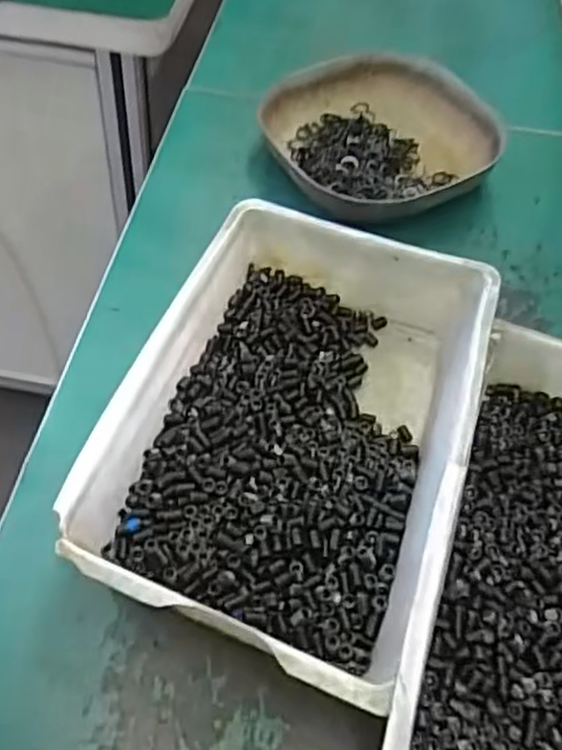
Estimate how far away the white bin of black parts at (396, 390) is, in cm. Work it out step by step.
Edge pixels: (349, 228), (216, 632)
Actual size ≈ 19.1 cm
Size in pixels = √((349 - 216)² + (632 - 228)²) = 425 px
Focal length ≈ 700 px
Distance = focal length · actual size / size in pixels = 700 · 19.1 / 425 = 31.5 cm
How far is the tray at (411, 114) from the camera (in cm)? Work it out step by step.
Edge pixels: (261, 135), (505, 135)
Actual size ≈ 16.3 cm
Size in pixels = 505 - 261 = 244 px
Distance = focal length · actual size / size in pixels = 700 · 16.3 / 244 = 46.8 cm
